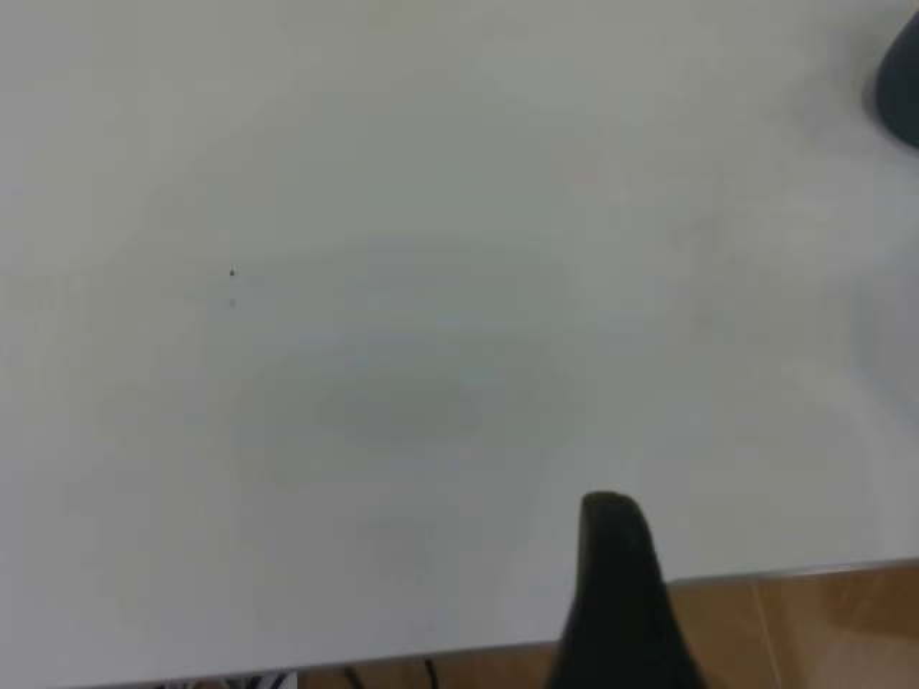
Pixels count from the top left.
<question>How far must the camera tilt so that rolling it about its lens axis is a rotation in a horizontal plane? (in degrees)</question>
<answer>~26 deg.</answer>
